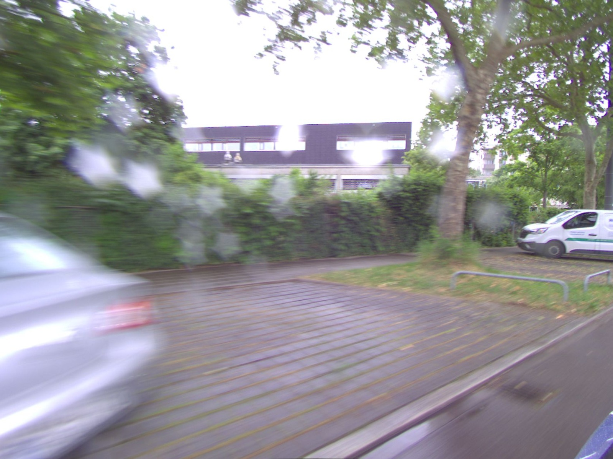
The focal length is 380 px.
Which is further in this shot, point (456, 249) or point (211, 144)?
point (211, 144)

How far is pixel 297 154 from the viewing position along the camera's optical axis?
160ft

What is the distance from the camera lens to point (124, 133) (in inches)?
756

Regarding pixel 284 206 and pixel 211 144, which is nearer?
pixel 284 206

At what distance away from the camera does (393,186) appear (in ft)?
44.8

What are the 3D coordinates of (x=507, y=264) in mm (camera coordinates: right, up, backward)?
(6479, -1073, -12070)

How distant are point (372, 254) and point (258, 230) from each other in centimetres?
425

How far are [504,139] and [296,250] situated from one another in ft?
56.1

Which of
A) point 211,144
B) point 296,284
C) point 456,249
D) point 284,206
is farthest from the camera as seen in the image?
point 211,144

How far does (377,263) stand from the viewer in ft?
33.2

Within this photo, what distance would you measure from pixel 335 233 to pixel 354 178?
13412 mm

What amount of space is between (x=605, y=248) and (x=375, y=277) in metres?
11.2

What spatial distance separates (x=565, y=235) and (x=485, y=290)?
30.8 feet

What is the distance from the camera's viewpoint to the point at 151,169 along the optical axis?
716 inches

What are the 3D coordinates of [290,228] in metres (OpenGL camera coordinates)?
(-0.43, 0.02, -10.54)

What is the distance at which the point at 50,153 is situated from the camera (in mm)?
16084

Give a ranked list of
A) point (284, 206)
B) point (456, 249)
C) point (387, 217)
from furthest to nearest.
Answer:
1. point (387, 217)
2. point (284, 206)
3. point (456, 249)

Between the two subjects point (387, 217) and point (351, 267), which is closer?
point (351, 267)

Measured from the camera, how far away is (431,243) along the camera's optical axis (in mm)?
9006

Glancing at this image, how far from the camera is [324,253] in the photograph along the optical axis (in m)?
11.3

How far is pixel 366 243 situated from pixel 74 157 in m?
13.2

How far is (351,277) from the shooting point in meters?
7.90

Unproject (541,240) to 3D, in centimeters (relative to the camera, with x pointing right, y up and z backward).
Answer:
(903, -42, -1434)
